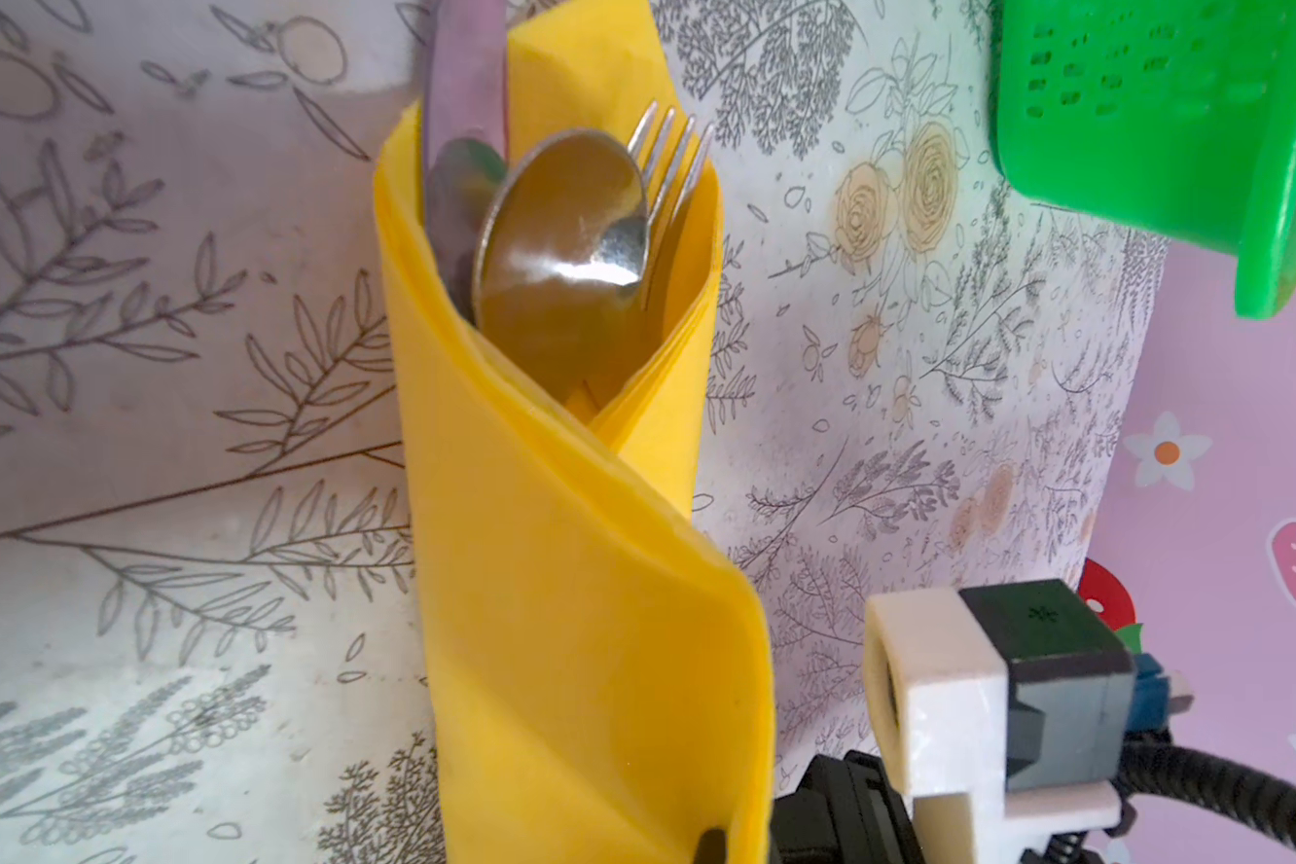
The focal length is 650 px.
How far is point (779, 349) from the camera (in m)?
0.190
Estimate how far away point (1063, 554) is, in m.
0.502
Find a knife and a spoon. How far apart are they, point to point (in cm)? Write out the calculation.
Knife: pixel (462, 116), depth ≈ 10.9 cm
Spoon: pixel (559, 267), depth ≈ 11.6 cm
Difference across the image ≈ 2.6 cm
Depth difference = 11.6 - 10.9 = 0.7 cm
Straight-line distance = √(difference across the image² + depth difference²) = √(2.6² + 0.7²) = 2.7 cm
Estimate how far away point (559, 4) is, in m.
0.119
